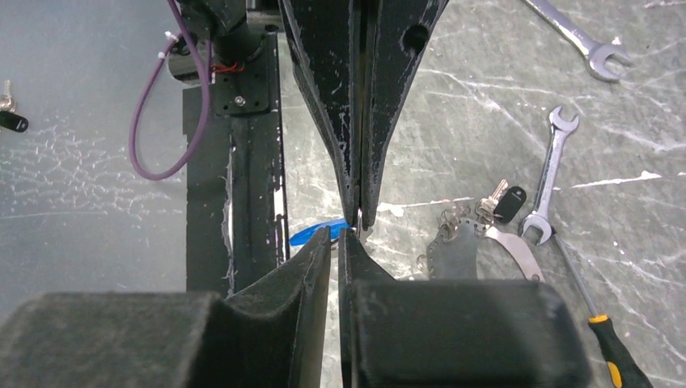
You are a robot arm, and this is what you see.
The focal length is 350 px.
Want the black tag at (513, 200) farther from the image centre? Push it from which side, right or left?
left
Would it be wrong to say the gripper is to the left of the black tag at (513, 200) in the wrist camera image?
no
